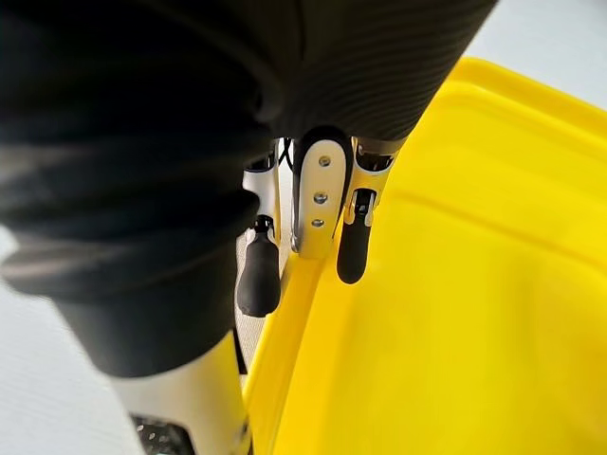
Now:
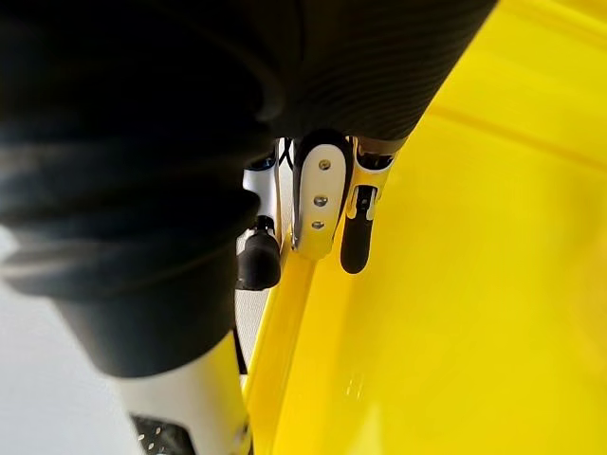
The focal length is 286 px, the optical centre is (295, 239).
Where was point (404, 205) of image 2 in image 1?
[385, 283]
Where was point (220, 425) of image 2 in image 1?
on the gripper
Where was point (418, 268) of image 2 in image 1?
[401, 354]
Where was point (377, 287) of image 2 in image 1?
[359, 378]
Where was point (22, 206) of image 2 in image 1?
on the gripper
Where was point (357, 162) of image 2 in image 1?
on the gripper
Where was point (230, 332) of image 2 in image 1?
on the gripper
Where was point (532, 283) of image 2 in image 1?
[515, 369]
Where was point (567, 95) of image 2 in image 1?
[537, 179]
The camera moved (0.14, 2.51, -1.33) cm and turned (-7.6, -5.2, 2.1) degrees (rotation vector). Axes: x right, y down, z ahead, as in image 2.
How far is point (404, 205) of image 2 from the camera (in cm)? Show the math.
Match in image 1: (385, 283)
Lens distortion: small
With the camera's turn undone = (385, 283) rotated by (7.6, 5.2, -2.1) degrees = (414, 242)
Disparity in y = 242 - 205 = 37 px
Pixels from centre = 242 - 239 = 3 px
Depth = (focal length × move down - pixels from centre × move ahead) / disparity = (286 × 2.51 - 3 × (-1.33)) / 37 = (717.86 - (-3.99)) / 37 = 721.85 / 37 = 19.5 cm
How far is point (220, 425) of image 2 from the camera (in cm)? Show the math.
Match in image 1: it moves with the camera, so can't triangulate
Estimated depth ≈ 7.1 cm
